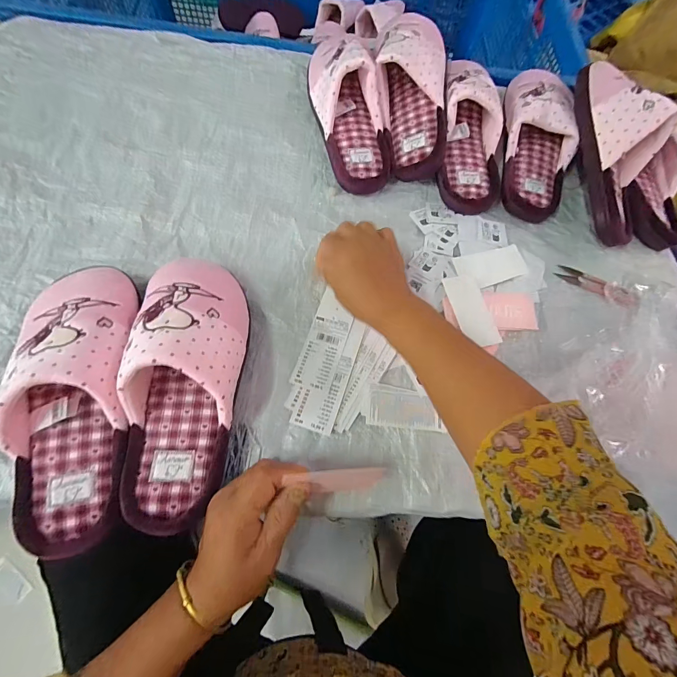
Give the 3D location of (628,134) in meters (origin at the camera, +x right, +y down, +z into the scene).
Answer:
(0.356, -0.251, 0.423)

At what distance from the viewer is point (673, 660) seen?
15.5 cm

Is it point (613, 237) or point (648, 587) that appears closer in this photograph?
point (648, 587)

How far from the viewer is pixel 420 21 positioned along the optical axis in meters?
0.485

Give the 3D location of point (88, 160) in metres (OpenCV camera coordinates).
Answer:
(-0.324, -0.231, 0.447)

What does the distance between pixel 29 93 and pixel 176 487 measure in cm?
57.4

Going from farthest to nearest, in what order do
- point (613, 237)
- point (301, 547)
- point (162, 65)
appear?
point (301, 547) > point (162, 65) > point (613, 237)

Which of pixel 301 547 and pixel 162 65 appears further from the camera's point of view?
pixel 301 547

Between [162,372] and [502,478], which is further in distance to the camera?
[162,372]

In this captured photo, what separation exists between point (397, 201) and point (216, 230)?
0.821ft

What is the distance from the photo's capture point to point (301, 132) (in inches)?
19.85

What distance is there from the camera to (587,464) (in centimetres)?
22.7

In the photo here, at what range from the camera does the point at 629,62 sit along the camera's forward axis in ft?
3.187

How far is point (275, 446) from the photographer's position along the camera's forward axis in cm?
34.8

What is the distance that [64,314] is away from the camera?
1.043 feet

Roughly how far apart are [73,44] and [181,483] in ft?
2.101

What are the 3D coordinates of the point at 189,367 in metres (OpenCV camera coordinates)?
(-0.125, 0.024, 0.289)

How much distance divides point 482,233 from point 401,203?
0.391 feet

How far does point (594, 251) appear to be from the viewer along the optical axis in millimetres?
475

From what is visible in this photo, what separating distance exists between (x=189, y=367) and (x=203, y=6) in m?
1.244

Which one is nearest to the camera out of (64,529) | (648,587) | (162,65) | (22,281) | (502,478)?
(648,587)

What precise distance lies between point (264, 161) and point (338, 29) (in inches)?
28.81

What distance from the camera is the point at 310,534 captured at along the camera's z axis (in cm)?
78.5
